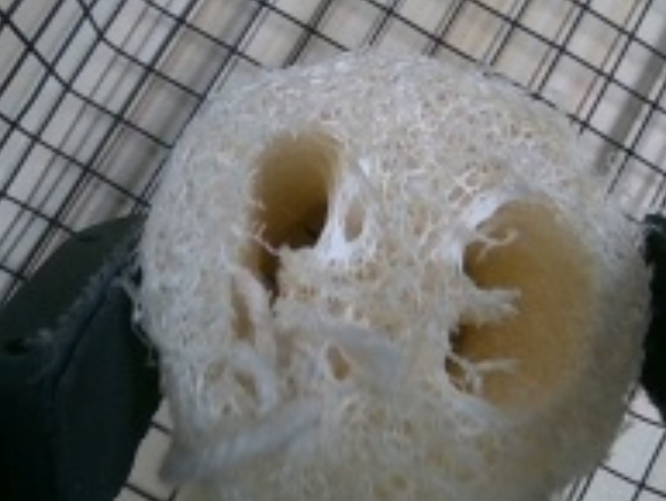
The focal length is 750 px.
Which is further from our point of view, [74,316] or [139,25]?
[139,25]

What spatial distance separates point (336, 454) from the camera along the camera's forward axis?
2.78 inches

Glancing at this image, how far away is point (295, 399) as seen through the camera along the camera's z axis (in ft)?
0.231

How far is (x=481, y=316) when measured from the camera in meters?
0.077

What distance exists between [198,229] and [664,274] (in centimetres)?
5.3

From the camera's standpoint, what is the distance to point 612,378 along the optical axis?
78 millimetres

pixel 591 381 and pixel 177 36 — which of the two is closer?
pixel 591 381

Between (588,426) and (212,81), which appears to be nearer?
(588,426)

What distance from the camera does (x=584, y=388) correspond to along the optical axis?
0.250ft

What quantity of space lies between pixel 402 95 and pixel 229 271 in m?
0.026

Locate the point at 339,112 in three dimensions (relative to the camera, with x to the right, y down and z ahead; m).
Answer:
(0.001, -0.014, 0.077)

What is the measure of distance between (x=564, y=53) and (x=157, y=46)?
0.094m

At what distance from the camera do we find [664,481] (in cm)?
16.9

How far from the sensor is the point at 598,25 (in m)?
0.176

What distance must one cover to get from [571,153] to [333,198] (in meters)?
0.026

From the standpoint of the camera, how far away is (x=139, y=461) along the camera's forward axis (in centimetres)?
15.9

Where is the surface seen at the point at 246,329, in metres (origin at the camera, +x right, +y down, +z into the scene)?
(-0.008, 0.007, 0.071)

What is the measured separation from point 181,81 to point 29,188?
40mm

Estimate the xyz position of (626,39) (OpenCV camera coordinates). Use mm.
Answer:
(70, -50, 177)

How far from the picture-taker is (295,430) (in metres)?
0.070
